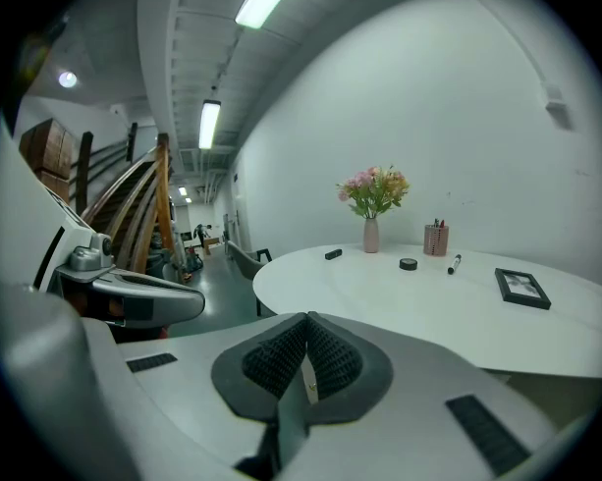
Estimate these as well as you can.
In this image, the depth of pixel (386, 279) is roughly 0.33 m.
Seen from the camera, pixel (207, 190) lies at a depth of 4.05 m.
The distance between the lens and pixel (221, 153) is 2.78 m.
